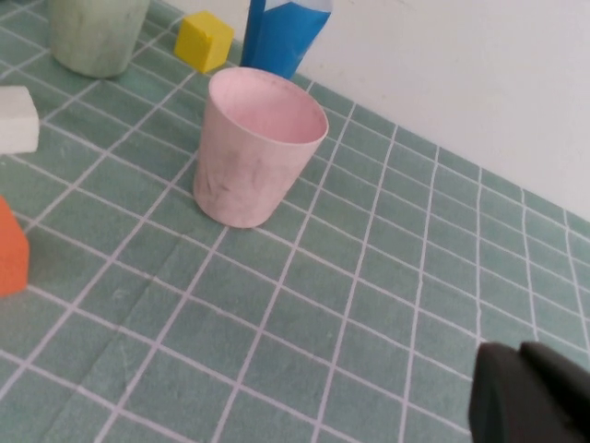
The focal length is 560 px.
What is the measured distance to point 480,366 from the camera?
111 mm

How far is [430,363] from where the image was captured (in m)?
0.368

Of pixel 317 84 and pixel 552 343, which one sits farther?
pixel 317 84

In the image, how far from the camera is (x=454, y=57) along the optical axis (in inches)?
21.17

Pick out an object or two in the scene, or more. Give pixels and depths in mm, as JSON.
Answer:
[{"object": "pink cup", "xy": [259, 149], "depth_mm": 322}]

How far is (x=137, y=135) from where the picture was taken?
417 mm

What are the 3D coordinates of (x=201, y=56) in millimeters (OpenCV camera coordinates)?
(-78, -156, 507)

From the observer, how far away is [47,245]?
31.8cm

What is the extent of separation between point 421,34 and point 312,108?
0.727 ft

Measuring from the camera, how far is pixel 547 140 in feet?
1.842

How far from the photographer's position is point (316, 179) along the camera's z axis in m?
0.466

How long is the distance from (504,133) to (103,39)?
1.277 feet

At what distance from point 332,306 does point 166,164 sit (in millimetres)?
157

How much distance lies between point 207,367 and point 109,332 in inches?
2.17

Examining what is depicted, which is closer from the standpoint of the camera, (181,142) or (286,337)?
(286,337)

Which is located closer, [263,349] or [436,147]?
[263,349]

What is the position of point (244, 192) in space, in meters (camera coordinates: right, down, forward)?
(-0.027, -0.023, 0.352)

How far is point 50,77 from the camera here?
16.74 inches
